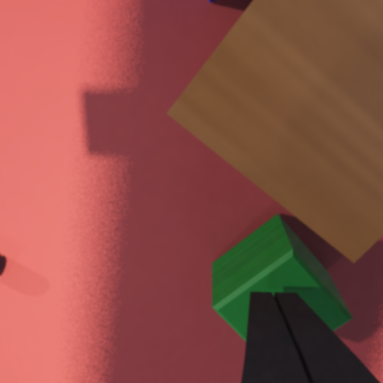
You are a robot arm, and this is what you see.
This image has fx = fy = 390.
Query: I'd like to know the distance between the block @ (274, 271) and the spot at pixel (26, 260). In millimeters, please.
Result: ~98mm
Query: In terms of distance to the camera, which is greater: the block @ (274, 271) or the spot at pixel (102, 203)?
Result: the spot at pixel (102, 203)
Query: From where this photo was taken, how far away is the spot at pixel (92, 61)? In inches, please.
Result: ~5in
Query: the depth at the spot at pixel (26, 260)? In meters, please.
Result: ~0.16m
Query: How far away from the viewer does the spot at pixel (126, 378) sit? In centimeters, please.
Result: ~17cm
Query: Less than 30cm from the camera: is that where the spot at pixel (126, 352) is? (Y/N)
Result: Y
